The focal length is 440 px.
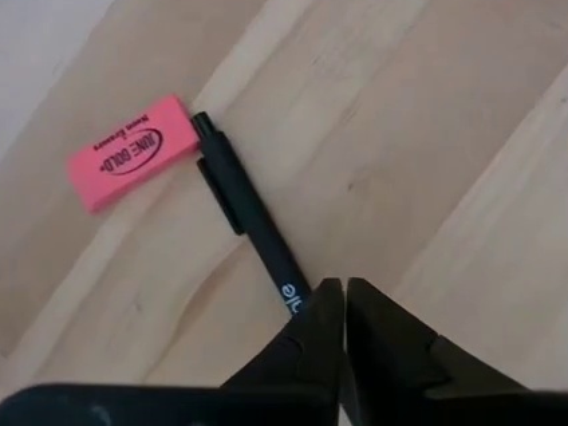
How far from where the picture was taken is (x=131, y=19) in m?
0.160

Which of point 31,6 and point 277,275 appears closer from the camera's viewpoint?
point 277,275

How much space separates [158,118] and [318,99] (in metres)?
0.055

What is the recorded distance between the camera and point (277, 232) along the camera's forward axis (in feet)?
0.482

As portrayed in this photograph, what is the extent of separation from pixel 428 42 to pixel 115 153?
0.370ft

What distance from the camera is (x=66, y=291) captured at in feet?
0.515

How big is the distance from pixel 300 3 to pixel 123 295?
12.0cm

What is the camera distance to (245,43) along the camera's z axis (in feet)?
0.506

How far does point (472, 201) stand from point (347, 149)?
44mm

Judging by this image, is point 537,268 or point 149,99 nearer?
point 537,268

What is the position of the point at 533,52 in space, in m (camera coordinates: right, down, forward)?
(0.082, -0.052, 0.141)

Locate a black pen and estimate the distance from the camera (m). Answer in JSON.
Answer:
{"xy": [248, 228], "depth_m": 0.146}

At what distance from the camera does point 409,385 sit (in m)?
0.058

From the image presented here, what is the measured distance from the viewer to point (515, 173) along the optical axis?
13.9 cm

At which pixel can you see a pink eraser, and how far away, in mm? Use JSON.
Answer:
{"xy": [131, 150], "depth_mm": 151}

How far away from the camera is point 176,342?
0.494ft

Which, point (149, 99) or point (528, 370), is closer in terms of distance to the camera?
point (528, 370)

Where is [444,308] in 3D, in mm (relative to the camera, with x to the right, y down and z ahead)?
(52, 31, 140)

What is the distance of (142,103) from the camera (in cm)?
15.8
